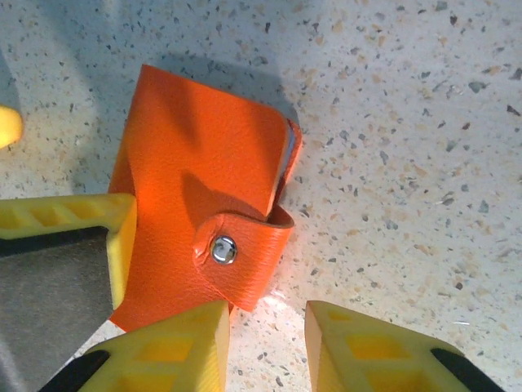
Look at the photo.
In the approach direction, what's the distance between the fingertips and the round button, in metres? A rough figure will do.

0.02 m

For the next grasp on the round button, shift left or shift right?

left

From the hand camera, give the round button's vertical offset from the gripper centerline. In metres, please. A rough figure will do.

0.01 m up

